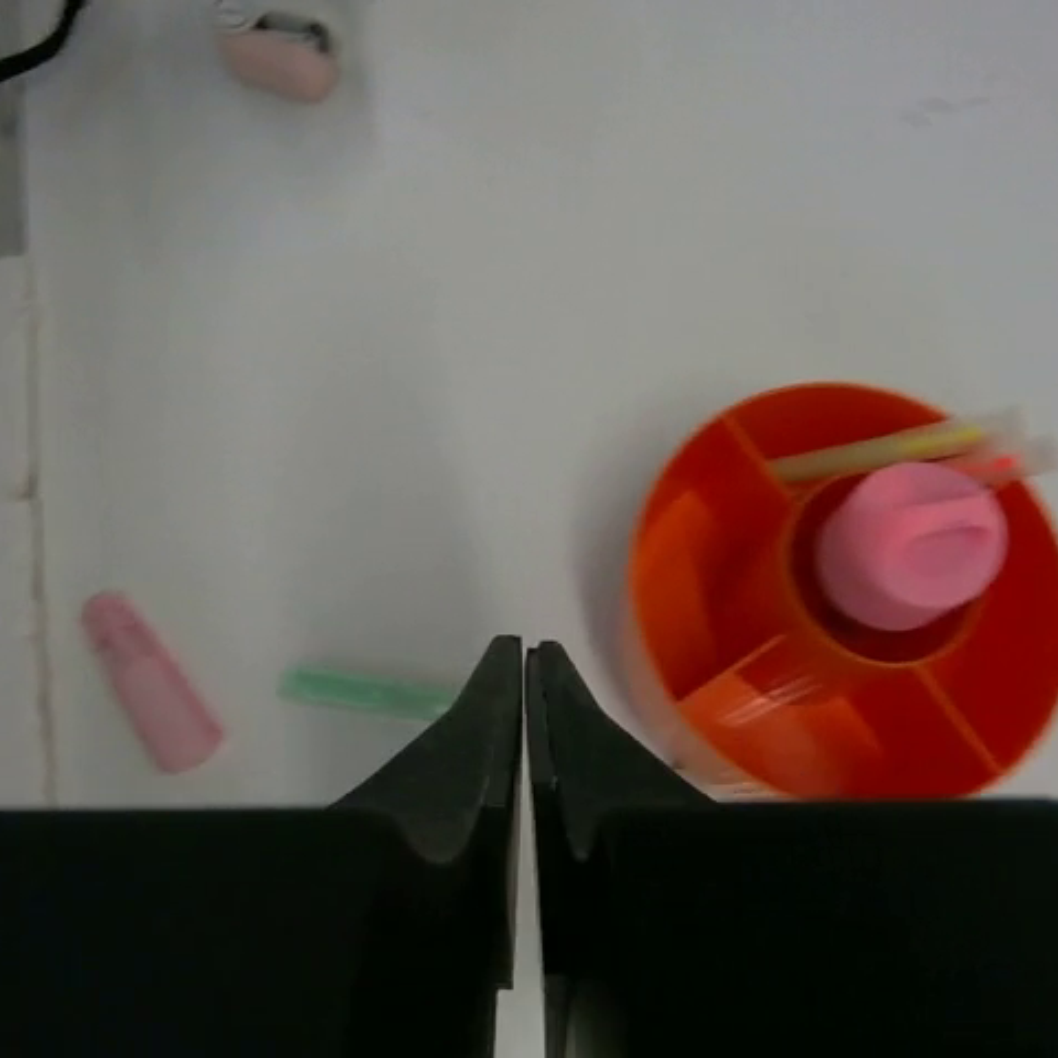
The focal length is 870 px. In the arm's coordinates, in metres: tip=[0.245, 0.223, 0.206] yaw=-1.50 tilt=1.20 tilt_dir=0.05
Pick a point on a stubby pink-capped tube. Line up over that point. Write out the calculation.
Stubby pink-capped tube: pixel (177, 728)
Spot straight below the gripper: (512, 770)
Gap right in the picture ≈ -0.135 m
Gap up in the picture ≈ 0.017 m
Picture right, in the arm's axes = (cos(yaw), sin(yaw)) = (cos(-1.50), sin(-1.50)) = (0.071, -0.997)
Picture up, in the arm's axes = (-sin(yaw), cos(yaw)) = (0.997, 0.071)
Move = gap right · picture right + gap up · picture up = -0.135 · (0.071, -0.997) + 0.017 · (0.997, 0.071) = (0.007, 0.136) m
Goal = tip + move = (0.245, 0.223) + (0.007, 0.136) = (0.252, 0.359) m
Length of the move = √(0.007² + 0.136²) = 0.136 m
Lined up already (within 0.02 m)? 0.136 ≥ 0.02, so no
